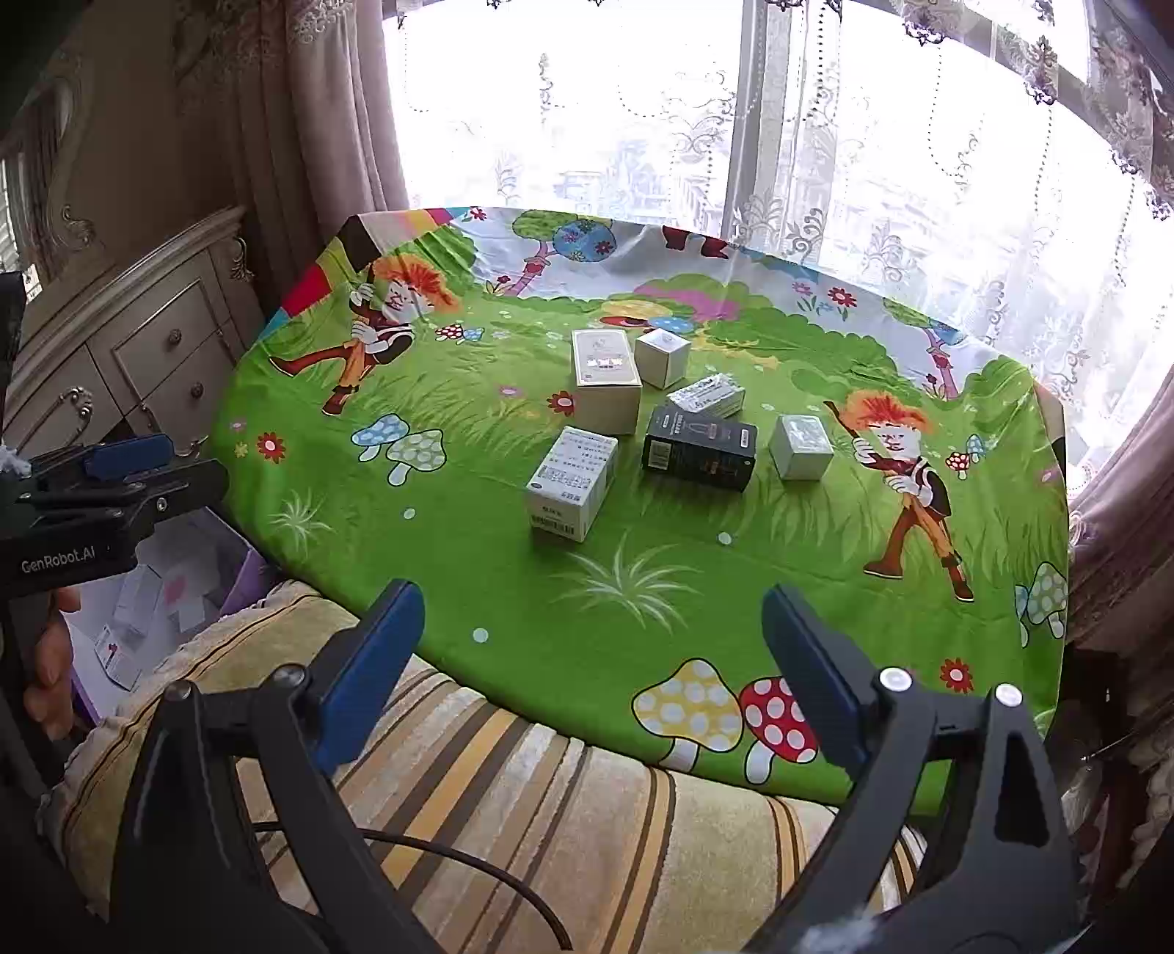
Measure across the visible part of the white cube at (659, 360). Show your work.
Physical span ≈ 5.8 cm
Opposite edges: (654, 387), (666, 330)
Span in pixels = √((666 − 654)² + (387 − 330)²) = 58 px
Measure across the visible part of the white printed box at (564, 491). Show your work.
Physical span ≈ 7.6 cm
Opposite edges: (548, 532), (590, 432)
Span in pixels = √((590 − 548)² + (532 − 432)²) = 108 px
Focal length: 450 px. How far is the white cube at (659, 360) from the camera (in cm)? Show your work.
Distance from the camera = focal length × physical span / span in pixels = 450 × 5.8 / 58 = 45.0 cm
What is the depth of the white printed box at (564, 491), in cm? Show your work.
Distance from the camera = focal length × physical span / span in pixels = 450 × 7.6 / 108 = 31.7 cm
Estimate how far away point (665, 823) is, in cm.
14.7
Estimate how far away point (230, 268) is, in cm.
55.2
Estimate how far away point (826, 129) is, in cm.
45.5
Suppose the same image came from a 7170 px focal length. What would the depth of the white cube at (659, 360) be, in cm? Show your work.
Distance from the camera = focal length × physical span / span in pixels = 7170 × 5.8 / 58 = 717.0 cm
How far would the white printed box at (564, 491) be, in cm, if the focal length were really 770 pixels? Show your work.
Distance from the camera = focal length × physical span / span in pixels = 770 × 7.6 / 108 = 54.2 cm
